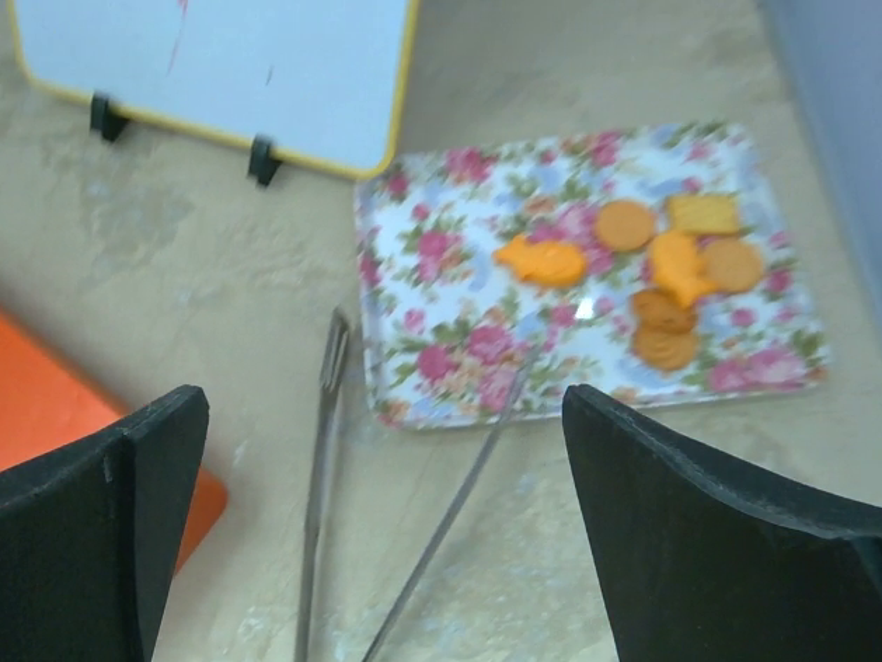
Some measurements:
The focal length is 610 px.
Between the cookies and the image centre, which has the smaller pixel x-coordinate, the centre or the object?

the centre

In an unaltered print of this photo, which half, left or right, should you tell a friend to check for the cookies?

right

